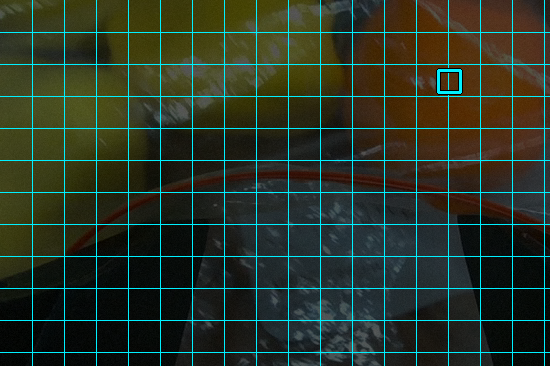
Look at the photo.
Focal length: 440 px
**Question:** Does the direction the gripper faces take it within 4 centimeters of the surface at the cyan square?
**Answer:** no

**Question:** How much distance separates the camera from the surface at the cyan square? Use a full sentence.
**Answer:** Measured from the camera, the surface at the cyan square is 13 centimeters away.

